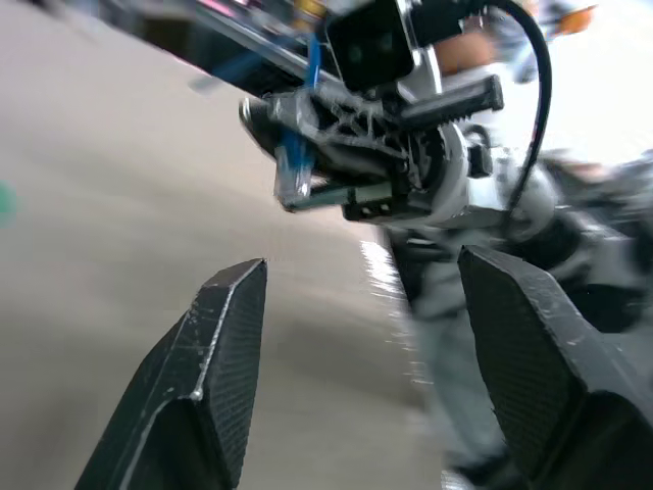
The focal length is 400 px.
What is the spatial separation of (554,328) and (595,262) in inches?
10.26

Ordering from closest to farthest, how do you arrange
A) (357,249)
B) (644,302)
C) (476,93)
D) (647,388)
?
(647,388), (476,93), (644,302), (357,249)

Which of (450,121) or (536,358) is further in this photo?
(450,121)

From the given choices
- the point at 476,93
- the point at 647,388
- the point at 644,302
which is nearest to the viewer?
the point at 647,388

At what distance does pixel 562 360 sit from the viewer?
0.060m

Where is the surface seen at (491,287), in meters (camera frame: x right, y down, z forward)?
(0.034, 0.009, 0.083)

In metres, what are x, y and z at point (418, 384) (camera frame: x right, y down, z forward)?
(0.059, 0.089, 0.258)

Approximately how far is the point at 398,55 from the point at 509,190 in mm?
133

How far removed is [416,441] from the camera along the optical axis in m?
0.222

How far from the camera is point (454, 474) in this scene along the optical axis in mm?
215

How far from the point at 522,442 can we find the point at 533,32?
20.1 cm

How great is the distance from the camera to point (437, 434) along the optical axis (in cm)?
23.2

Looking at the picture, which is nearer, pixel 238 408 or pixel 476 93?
pixel 238 408

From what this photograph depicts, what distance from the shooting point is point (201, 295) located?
0.075m

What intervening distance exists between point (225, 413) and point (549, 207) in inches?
10.92

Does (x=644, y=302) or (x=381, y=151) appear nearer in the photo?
(x=381, y=151)

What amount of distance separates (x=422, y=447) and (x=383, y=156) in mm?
159

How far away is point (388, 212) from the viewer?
0.212 metres

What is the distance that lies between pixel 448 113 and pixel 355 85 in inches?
1.79

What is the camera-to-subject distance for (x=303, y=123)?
0.165 meters

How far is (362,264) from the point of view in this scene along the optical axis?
1.147ft

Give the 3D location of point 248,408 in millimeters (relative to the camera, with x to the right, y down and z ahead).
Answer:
(-15, 31, 77)

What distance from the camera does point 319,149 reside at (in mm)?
175
